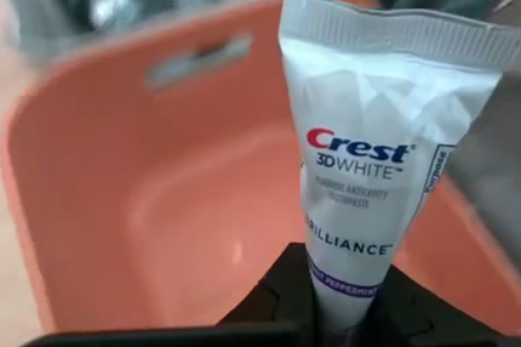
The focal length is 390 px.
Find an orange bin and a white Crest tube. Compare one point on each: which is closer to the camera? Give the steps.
Orange bin: at (150, 168), depth ~ 19.0 cm
White Crest tube: at (393, 73), depth ~ 6.0 cm
Depths: 6.0 < 19.0
Closer: white Crest tube
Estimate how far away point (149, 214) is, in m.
0.187
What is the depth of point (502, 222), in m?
0.214
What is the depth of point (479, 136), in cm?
23.7
